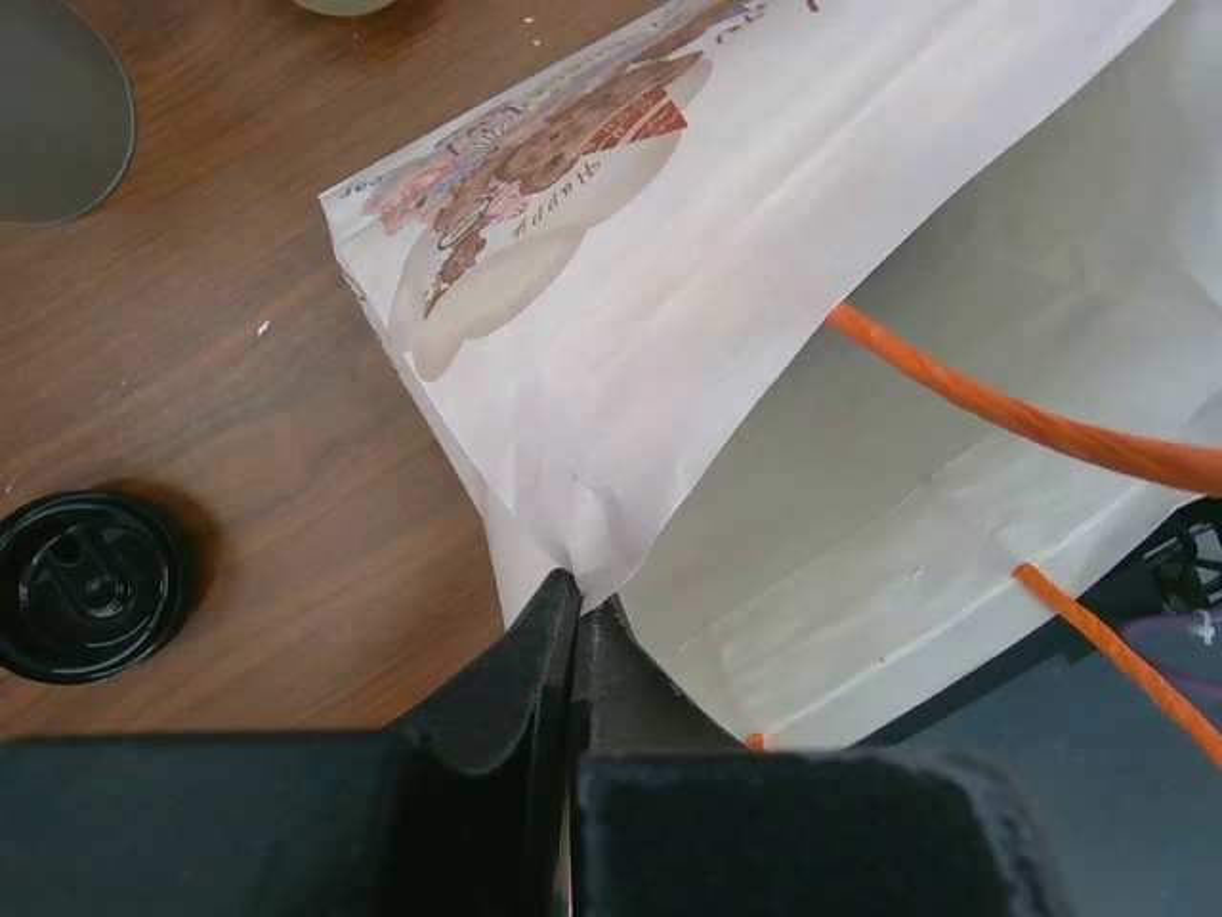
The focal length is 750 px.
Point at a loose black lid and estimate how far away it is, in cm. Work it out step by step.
Pixel: (86, 583)
Endpoints: (99, 491), (99, 679)
Span in the image = 679 - 491 = 188 px
Real span: about 8.8 cm
Depth = focal length * real span / span in the image = 750 * 8.8 / 188 = 35.1 cm
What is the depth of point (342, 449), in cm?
38.2
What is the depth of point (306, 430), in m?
0.378
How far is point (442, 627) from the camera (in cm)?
40.3
